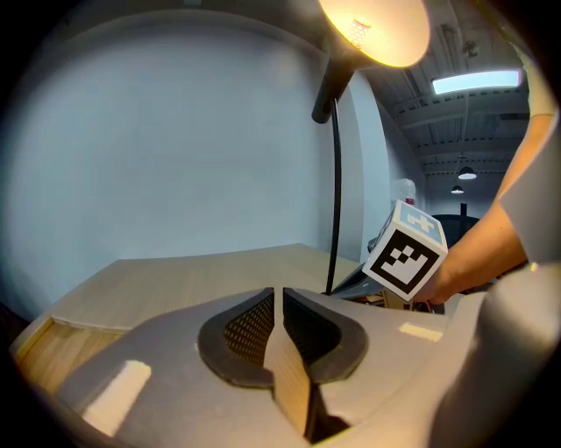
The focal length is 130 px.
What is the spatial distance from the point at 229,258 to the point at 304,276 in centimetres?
34.1

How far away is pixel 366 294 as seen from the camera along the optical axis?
0.145 meters

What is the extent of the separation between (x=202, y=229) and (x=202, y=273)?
0.813ft

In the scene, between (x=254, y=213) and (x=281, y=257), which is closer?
(x=281, y=257)

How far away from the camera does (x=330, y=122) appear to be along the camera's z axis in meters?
0.910

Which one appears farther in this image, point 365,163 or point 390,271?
point 365,163

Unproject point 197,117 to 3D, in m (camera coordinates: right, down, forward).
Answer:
(-0.420, -0.533, 0.492)

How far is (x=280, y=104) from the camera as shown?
69.7 centimetres

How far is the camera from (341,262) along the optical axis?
49.6 centimetres

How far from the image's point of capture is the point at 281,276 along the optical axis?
0.410m

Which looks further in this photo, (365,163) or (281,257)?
(365,163)

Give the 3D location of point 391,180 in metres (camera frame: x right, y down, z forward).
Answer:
(1.685, -0.654, 1.630)

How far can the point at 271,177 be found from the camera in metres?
0.717

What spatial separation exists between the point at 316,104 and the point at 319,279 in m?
0.465

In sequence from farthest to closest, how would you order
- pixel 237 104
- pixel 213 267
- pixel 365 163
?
pixel 365 163
pixel 237 104
pixel 213 267

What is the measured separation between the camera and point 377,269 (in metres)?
0.117

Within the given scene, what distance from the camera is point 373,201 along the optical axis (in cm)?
82.2

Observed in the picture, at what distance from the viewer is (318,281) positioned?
14.61 inches

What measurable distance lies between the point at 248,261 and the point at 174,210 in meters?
0.409

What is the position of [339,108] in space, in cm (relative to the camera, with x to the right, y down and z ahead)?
(46.0, -91.3, 79.5)

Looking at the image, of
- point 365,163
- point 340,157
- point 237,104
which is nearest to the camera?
point 340,157

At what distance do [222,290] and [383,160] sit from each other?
4.586ft

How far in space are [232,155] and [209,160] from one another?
0.121 meters
